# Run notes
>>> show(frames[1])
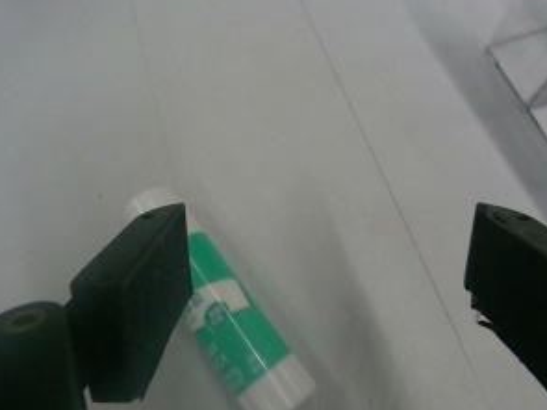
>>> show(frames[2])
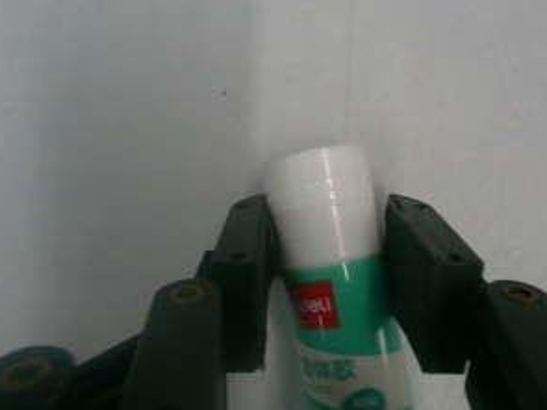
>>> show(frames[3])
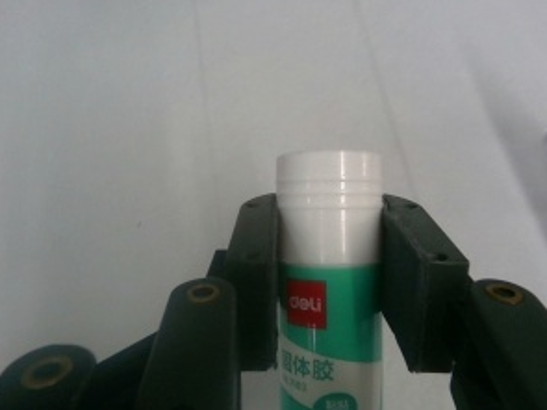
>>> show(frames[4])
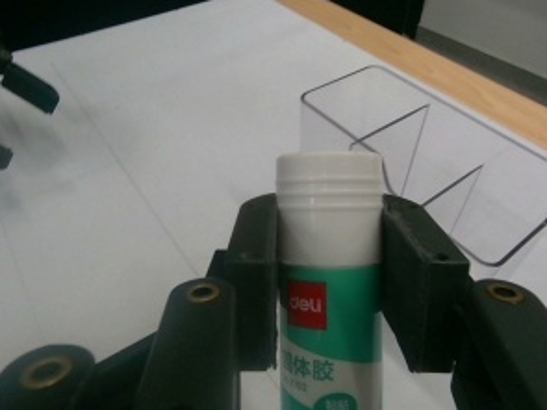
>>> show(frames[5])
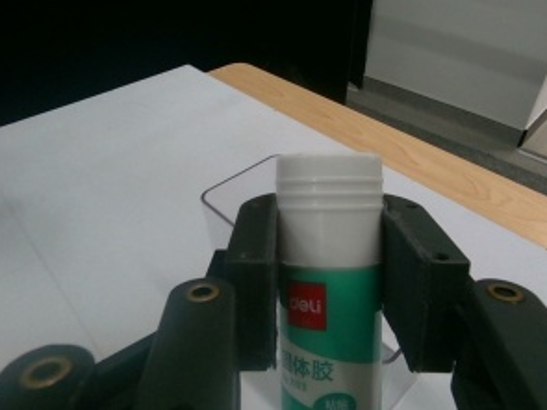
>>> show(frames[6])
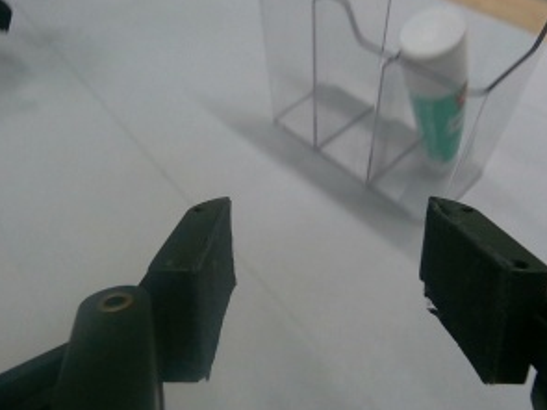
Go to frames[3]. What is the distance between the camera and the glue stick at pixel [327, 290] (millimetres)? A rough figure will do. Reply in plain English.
The picture puts the glue stick at pixel [327, 290] at a depth of 88 mm.
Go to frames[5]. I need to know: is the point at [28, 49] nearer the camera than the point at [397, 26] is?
yes
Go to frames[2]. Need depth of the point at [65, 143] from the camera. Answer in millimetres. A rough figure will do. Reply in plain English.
In camera coordinates, the point at [65, 143] has a depth of 113 mm.
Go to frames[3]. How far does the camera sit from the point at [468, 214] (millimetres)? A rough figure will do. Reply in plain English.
The camera is separated from the point at [468, 214] by 186 mm.
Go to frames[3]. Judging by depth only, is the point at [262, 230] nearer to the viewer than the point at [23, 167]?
yes
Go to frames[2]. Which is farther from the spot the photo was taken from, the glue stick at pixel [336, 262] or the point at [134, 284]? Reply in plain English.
Looking at the glue stick at pixel [336, 262] and the point at [134, 284], the one further back is the point at [134, 284].
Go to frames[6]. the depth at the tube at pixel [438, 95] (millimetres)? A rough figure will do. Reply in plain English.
The z-distance from the camera to the tube at pixel [438, 95] is 161 mm.
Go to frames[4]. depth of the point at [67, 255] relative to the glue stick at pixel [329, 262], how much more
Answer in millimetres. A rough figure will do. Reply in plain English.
The point at [67, 255] sits deeper in the scene than the glue stick at pixel [329, 262], by 189 mm.
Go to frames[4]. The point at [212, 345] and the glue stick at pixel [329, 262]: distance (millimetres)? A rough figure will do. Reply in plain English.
The estimated distance from the glue stick at pixel [329, 262] to the point at [212, 345] is 37 mm.
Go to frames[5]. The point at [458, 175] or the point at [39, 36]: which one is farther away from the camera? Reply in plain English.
Comparing the point at [458, 175] with the point at [39, 36], the object at greater depth is the point at [39, 36].
